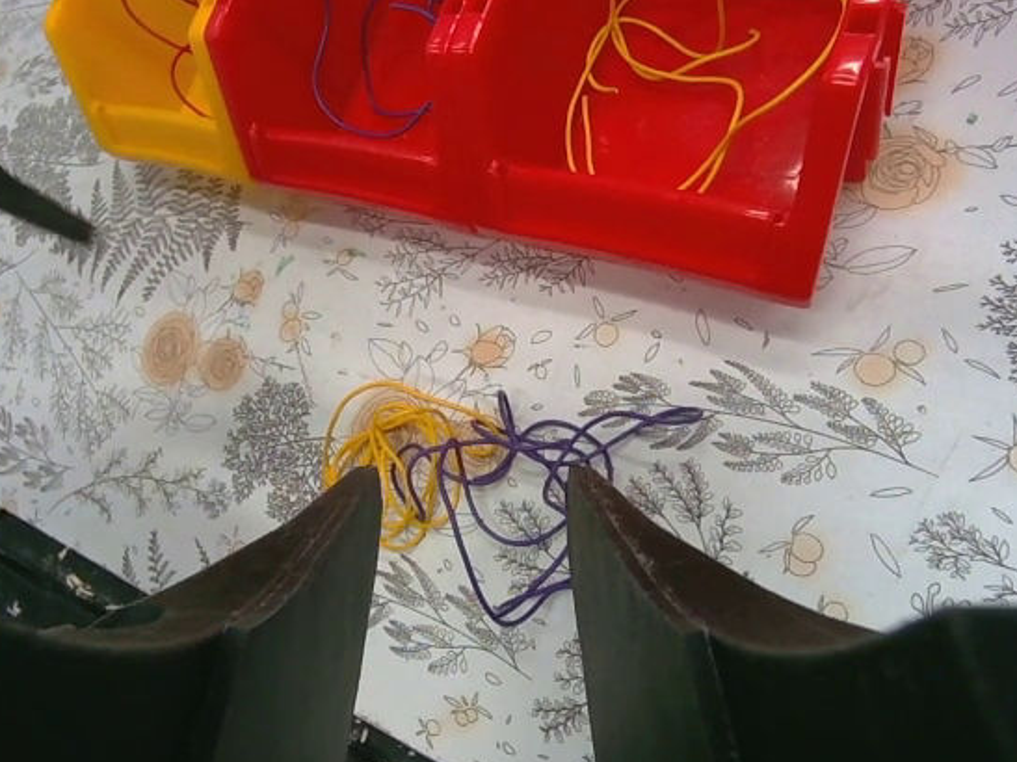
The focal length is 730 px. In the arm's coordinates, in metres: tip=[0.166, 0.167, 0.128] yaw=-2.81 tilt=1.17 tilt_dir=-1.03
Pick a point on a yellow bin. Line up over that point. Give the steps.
Yellow bin: pixel (140, 77)
Where the gripper would land: (629, 523)
Gap right in the picture ≈ -0.240 m
Gap up in the picture ≈ 0.236 m
Picture right, in the arm's axes = (cos(yaw), sin(yaw)) = (cos(-2.81), sin(-2.81)) = (-0.946, -0.326)
Picture up, in the arm's axes = (-sin(yaw), cos(yaw)) = (0.326, -0.946)
Move = gap right × picture right + gap up × picture up = -0.240 × (-0.946, -0.326) + 0.236 × (0.326, -0.946) = (0.304, -0.145) m
Goal = tip + move = (0.166, 0.167) + (0.304, -0.145) = (0.470, 0.022) m
Length of the move = √(0.304² + (-0.145)²) = 0.337 m
Lined up to begin with (within 0.02 m)? 0.337 ≥ 0.02, so no
